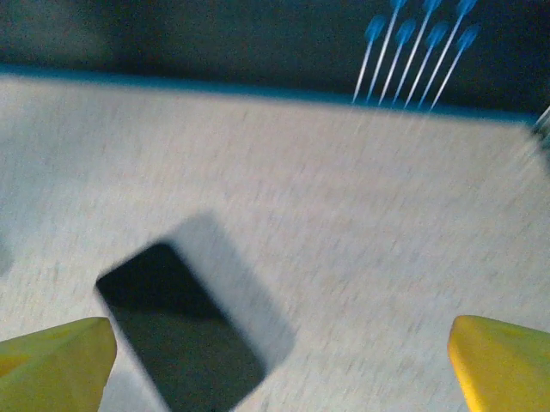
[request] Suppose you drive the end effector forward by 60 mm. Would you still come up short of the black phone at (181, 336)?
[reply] Yes
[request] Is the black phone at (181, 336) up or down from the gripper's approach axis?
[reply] down
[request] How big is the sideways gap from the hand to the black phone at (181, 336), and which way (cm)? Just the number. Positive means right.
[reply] -7
